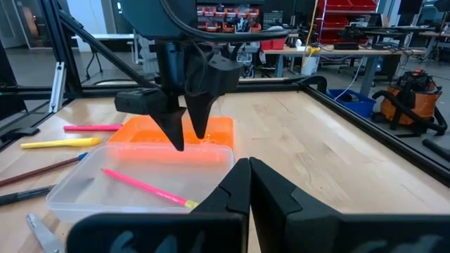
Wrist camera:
Q: How far left/right must the TCP travel to sit in line with the yellow highlighter at (86, 141)?
(A) 28.0 centimeters to the left
(B) 28.0 centimeters to the right
A: (A) 28.0 centimeters to the left
Q: How far left/right must the TCP travel to sit in line with the dark pen at (13, 197)?
(A) 29.5 centimeters to the right
(B) 29.5 centimeters to the left
A: (B) 29.5 centimeters to the left
Q: From the fingertips, how far forward (along the gripper axis) is the yellow highlighter at (86, 141)?
(A) 53.1 centimeters
(B) 94.1 centimeters
(C) 30.0 centimeters
(D) 166.6 centimeters
A: (C) 30.0 centimeters
Q: So how far away from us is the dark pen at (13, 197) in this picture?
(A) 94.5 centimeters
(B) 53.2 centimeters
(C) 167.9 centimeters
(D) 29.9 centimeters
A: (D) 29.9 centimeters
